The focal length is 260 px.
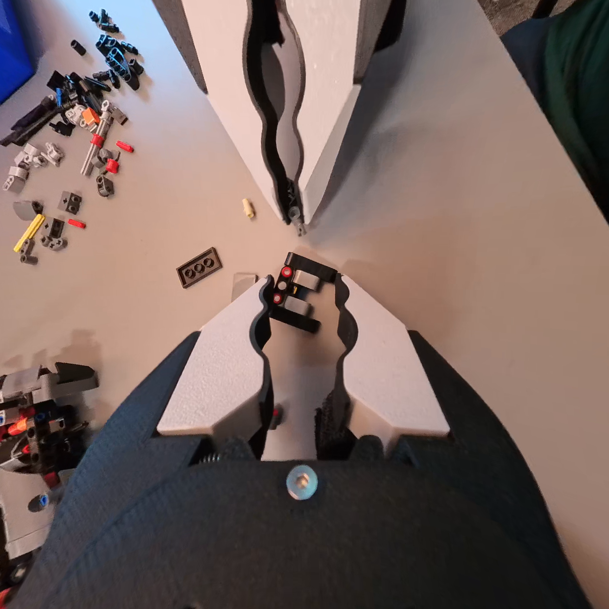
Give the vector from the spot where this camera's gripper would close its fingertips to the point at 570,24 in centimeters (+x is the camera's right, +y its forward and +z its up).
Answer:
(20.3, 4.4, 19.8)

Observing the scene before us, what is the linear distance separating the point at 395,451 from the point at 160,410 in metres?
0.060

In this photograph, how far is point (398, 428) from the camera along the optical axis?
6.2cm

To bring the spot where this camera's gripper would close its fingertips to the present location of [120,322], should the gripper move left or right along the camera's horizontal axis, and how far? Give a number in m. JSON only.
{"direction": "left", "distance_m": 0.137}

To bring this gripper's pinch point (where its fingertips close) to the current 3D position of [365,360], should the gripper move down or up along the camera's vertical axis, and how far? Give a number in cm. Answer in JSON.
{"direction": "down", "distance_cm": 3.3}

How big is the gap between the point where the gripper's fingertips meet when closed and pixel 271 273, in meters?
0.025

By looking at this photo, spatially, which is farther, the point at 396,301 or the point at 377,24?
the point at 396,301

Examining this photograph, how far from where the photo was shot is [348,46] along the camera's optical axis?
87 mm

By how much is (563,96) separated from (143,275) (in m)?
0.329

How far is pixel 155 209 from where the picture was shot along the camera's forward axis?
194mm

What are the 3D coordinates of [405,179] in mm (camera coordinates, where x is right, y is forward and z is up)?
(59, 150, 74)

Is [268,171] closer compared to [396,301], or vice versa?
[268,171]

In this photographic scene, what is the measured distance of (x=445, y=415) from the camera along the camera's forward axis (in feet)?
0.214

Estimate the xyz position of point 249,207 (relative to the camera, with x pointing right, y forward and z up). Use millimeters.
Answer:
(-36, 168, 64)

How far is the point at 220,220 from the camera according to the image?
0.179m

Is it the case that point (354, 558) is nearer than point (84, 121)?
Yes

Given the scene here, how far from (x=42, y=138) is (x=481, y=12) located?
0.356m

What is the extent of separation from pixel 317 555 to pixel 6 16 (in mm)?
459

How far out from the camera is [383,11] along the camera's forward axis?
80mm

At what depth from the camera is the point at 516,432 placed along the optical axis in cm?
12.4

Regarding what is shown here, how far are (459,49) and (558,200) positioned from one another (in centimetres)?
10.7

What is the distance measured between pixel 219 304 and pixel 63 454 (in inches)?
5.74

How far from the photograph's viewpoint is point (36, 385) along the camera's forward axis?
0.532 feet

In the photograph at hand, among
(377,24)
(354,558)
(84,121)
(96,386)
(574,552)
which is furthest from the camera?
(84,121)

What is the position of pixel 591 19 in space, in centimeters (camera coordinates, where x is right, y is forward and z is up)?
(20.6, 18.4, 20.5)

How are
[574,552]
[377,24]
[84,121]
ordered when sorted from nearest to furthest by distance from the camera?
[377,24] → [574,552] → [84,121]

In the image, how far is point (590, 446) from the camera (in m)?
0.116
